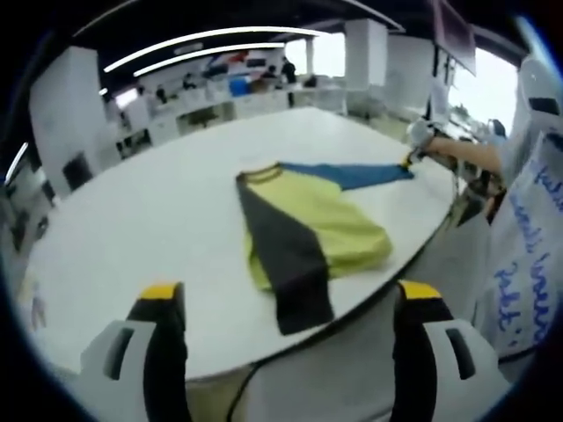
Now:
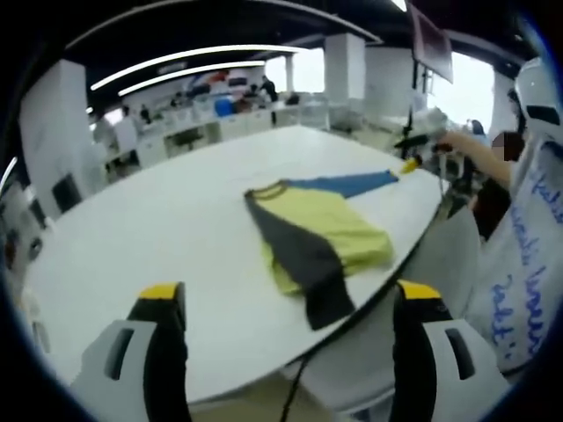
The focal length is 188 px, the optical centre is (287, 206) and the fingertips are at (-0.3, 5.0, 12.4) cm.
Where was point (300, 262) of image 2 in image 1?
[280, 257]
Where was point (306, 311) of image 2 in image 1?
[276, 314]
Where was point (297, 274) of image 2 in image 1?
[274, 271]
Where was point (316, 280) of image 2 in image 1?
[292, 281]
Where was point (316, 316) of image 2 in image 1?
[287, 320]
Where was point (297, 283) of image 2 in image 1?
[270, 281]
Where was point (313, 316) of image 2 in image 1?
[284, 319]
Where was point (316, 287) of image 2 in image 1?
[290, 289]
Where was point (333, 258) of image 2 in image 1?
[318, 256]
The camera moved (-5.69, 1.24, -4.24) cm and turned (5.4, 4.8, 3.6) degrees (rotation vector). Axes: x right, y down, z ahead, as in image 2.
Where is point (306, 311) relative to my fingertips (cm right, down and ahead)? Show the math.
In image 1: (276, 314)
Lens distortion: too large to triangulate
Estimated depth: about 27.7 cm
Right of the camera: about 3.1 cm
Down from the camera: about 17.5 cm
From the fingertips = (right, down, depth) - fingertips = (3.1, 17.5, 27.7) - (-0.3, 5.0, 12.4) = (3.4, 12.5, 15.3) cm
Between the fingers? no
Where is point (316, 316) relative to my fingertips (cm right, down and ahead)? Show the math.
In image 1: (287, 320)
Lens distortion: too large to triangulate
Estimated depth: about 27.4 cm
Right of the camera: about 4.8 cm
Down from the camera: about 18.6 cm
From the fingertips = (right, down, depth) - fingertips = (4.8, 18.6, 27.4) - (-0.3, 5.0, 12.4) = (5.1, 13.6, 15.0) cm
Between the fingers? no
